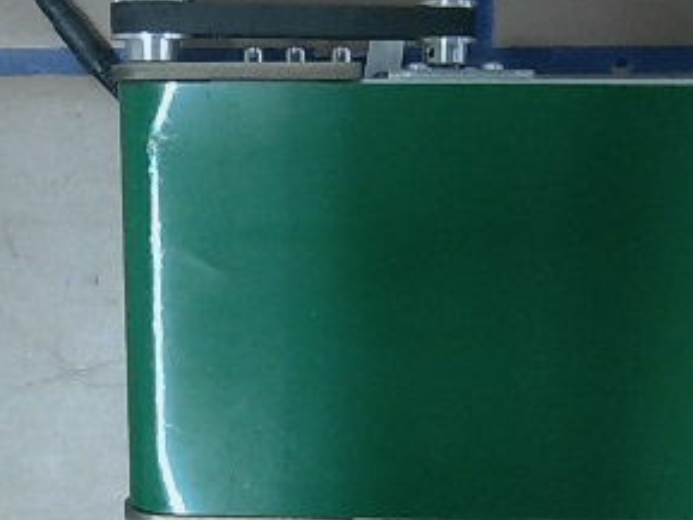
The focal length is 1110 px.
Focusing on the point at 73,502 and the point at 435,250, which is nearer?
the point at 435,250

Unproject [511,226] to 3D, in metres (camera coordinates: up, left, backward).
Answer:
(0.011, -0.054, -0.373)

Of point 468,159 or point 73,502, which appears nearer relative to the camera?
point 468,159

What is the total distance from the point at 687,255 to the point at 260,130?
0.477ft

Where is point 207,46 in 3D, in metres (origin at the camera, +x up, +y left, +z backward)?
(0.070, 0.046, -0.369)

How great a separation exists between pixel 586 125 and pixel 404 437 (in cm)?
11.8

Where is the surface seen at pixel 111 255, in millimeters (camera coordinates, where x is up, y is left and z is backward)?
(2, 94, -440)

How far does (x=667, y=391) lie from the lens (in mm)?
382

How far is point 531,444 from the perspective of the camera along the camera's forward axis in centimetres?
38.2

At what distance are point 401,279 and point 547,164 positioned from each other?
0.195ft

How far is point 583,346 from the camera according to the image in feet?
1.242

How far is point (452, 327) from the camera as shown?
37.6 centimetres

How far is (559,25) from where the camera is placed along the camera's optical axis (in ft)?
1.424

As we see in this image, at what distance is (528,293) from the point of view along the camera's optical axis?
14.79 inches

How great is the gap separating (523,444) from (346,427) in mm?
61

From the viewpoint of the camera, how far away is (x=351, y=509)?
1.252 ft

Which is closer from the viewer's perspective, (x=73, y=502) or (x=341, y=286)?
(x=341, y=286)

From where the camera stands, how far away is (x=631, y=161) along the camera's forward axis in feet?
1.218

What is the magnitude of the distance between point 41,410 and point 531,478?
20.0 centimetres

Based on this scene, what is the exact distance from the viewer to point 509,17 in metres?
0.433

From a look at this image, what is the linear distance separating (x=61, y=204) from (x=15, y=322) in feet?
0.171
